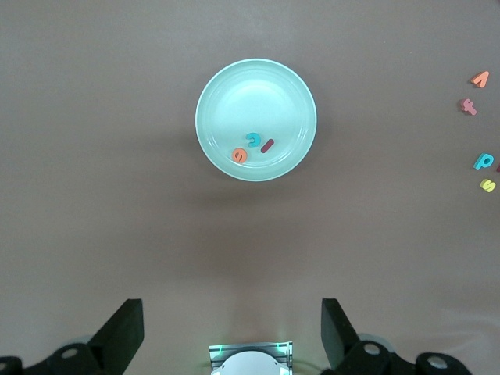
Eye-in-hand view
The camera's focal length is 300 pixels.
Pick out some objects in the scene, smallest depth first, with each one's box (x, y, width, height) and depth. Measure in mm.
1. turquoise plate: [195, 59, 121, 122]; 509 mm
2. orange round piece: [232, 148, 16, 15]; 524 mm

